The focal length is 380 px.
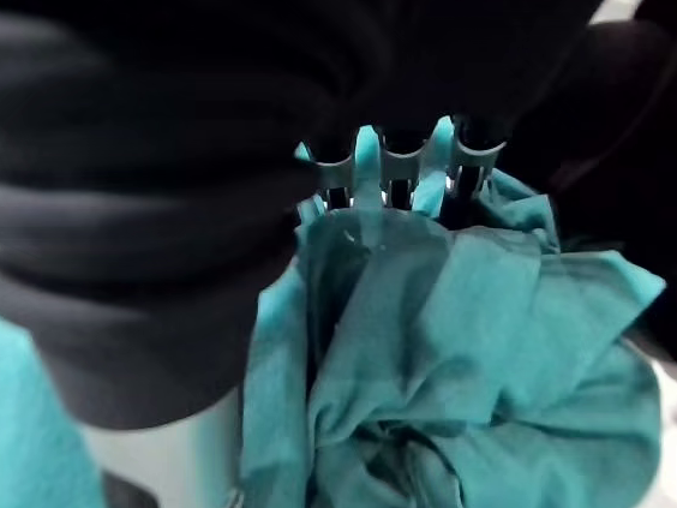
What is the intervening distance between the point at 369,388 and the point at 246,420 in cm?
3.6

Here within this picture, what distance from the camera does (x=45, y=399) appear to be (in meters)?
0.138

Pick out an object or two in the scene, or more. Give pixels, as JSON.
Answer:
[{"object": "bunched teal cloth", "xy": [471, 372]}]

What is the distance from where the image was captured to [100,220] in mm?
47

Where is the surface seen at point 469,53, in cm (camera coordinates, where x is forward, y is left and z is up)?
(7.0, -2.3, 3.5)

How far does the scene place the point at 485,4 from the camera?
2.43 inches

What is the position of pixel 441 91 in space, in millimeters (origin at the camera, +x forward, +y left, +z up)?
(77, -20, 31)

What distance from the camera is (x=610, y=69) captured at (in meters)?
0.166

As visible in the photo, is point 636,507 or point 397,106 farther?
point 636,507

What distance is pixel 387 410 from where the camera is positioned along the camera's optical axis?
10.9 cm

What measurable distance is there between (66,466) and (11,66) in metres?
0.146

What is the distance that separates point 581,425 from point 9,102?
0.520 feet

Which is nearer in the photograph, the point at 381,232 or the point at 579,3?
the point at 579,3

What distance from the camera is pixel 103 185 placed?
0.047 meters

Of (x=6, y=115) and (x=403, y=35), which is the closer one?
(x=6, y=115)

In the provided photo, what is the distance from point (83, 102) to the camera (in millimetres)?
43

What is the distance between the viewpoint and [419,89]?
0.247 ft

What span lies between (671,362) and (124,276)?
8.85 inches
